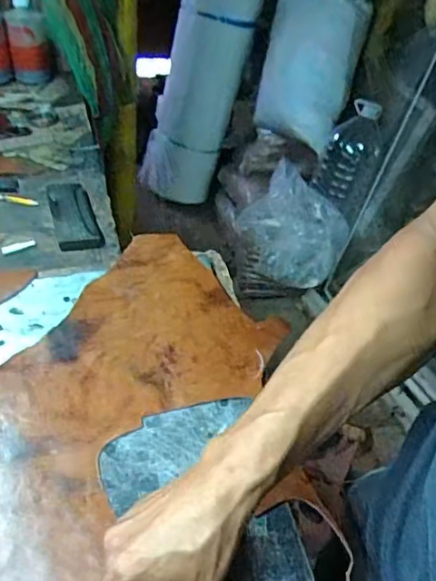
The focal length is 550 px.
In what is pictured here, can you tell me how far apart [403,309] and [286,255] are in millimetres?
1396

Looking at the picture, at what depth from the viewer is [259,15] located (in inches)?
82.31

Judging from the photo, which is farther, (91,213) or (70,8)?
(70,8)

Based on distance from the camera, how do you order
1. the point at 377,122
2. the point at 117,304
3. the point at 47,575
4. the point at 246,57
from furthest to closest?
1. the point at 246,57
2. the point at 377,122
3. the point at 117,304
4. the point at 47,575

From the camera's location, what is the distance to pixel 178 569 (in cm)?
31.4

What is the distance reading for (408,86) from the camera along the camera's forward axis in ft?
6.01

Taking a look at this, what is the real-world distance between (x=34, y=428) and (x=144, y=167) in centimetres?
187.8

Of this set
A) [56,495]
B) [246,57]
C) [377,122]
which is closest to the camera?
[56,495]

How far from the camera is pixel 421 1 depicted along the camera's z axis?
1.86 m

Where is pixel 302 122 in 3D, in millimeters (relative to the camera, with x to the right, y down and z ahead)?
(289, -573, 1903)

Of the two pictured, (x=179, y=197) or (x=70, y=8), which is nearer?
(x=70, y=8)

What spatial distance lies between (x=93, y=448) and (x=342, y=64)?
176.8 cm

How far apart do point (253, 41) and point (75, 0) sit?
1.29 metres

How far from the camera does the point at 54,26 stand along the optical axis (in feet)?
3.42

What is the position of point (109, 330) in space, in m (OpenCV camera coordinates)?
(-0.109, 0.041, 0.548)

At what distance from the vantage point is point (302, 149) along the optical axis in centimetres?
190.1

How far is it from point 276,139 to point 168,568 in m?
1.78

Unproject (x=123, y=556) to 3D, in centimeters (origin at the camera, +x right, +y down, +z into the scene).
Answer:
(-5.6, 15.9, 32.0)

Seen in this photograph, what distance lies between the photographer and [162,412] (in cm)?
48.5

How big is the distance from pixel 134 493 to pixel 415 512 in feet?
0.70

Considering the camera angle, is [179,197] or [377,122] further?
[179,197]

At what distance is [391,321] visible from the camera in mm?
362

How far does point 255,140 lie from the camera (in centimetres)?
199.0
